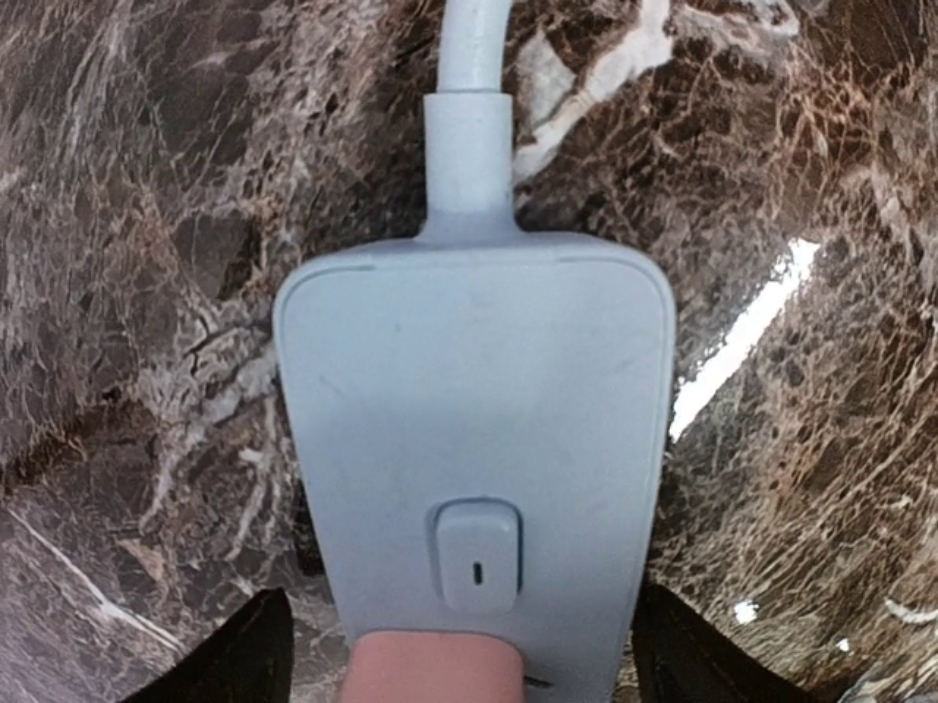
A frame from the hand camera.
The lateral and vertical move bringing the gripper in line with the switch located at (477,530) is 0 mm right and 45 mm up.
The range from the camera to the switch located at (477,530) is 57 mm.
